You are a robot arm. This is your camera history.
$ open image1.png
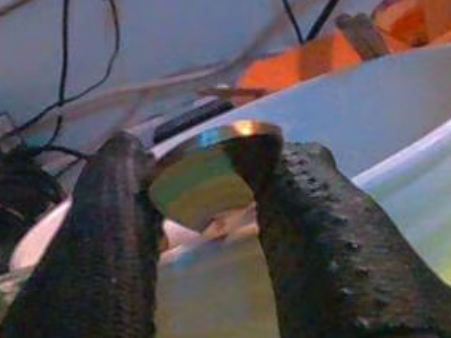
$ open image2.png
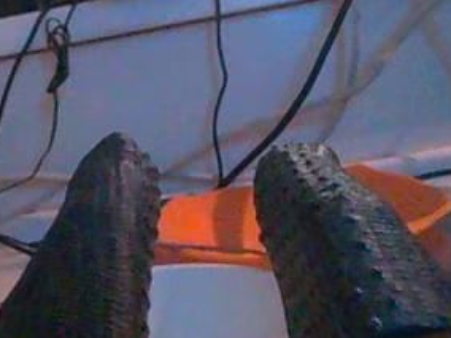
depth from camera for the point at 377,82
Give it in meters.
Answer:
Around 0.600 m.
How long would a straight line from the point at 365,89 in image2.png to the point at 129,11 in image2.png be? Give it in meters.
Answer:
Around 0.230 m.
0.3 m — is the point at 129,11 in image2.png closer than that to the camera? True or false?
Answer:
False.
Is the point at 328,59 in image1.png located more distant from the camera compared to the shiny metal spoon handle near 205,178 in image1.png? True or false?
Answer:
True.
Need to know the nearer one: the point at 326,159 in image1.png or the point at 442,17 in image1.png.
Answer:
The point at 326,159 in image1.png.
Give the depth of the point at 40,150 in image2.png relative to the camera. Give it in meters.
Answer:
Around 0.615 m.
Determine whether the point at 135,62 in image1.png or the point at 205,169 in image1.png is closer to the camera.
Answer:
The point at 205,169 in image1.png.
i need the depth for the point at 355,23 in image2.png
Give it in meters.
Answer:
Around 0.583 m.
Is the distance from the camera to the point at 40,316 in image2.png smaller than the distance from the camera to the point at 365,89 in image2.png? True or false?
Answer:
True.
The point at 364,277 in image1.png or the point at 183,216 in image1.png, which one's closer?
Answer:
The point at 364,277 in image1.png.
